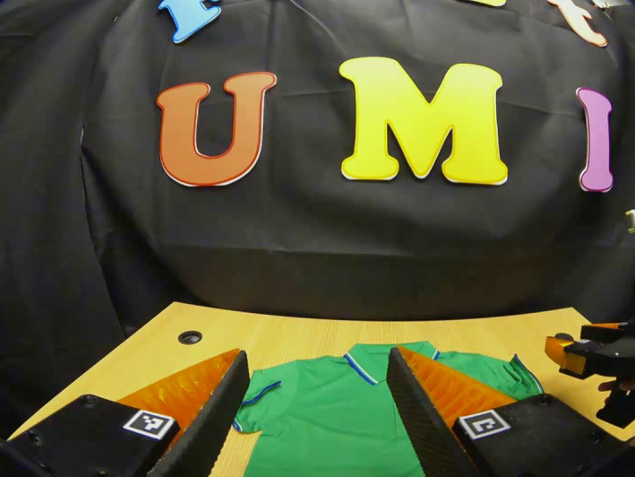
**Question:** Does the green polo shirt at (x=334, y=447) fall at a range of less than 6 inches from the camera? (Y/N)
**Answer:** N.

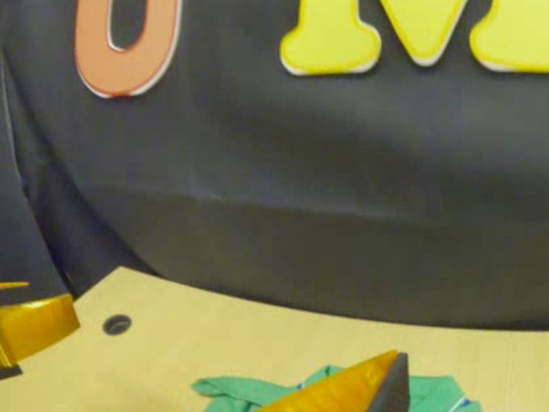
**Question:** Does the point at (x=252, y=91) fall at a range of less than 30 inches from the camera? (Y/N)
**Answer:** Y.

